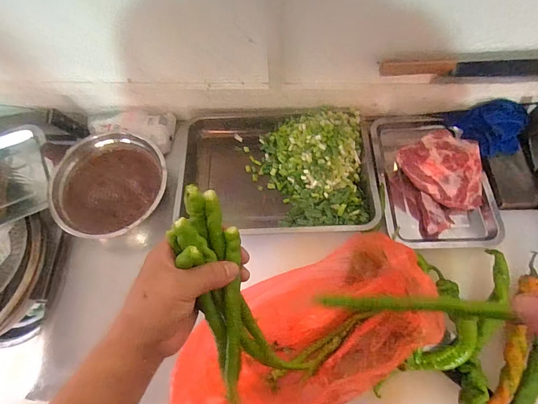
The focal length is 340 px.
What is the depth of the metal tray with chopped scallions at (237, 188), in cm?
71.7
